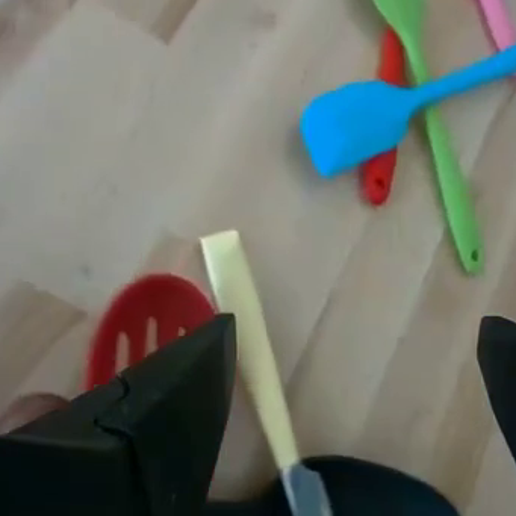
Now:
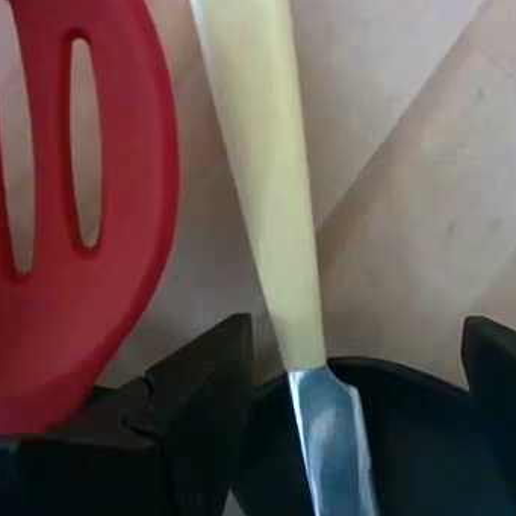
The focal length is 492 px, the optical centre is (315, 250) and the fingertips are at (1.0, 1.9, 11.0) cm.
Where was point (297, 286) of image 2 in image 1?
[276, 413]
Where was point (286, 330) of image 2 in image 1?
[275, 442]
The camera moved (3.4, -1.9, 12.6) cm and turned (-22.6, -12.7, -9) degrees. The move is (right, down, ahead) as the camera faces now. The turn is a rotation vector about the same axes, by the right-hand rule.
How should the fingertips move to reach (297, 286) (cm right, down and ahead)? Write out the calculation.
Match in image 1: (276, 413)
Lens distortion: small
Without the rotation = (276, 413) rotated by (22.6, 12.7, 9) degrees = (377, 214)
Parallax in x = 377 - 297 = 80 px
Pixels from centre = 377 - 315 = 62 px
Depth = (focal length * move right - pixels from centre * move ahead) / parallax = (492 * 3.4 - 62 * 12.6) / 80 = (1672.8 - 781.2) / 80 = 891.6 / 80 = 11.1 cm
Right of the camera = (x - centre x) * depth / focal length = (297 - 315) * 11.1 / 492 = -0.4 cm
Down from the camera = (y - centre y) * depth / focal length = (286 - 250) * 11.1 / 492 = 0.8 cm
Offset = (right, down, depth) - fingertips = (-0.4, 0.8, 11.1) - (1.0, 1.9, 11.0) = (-1.4, -1.1, 0.1) cm
Is that point where the fingertips would close? yes
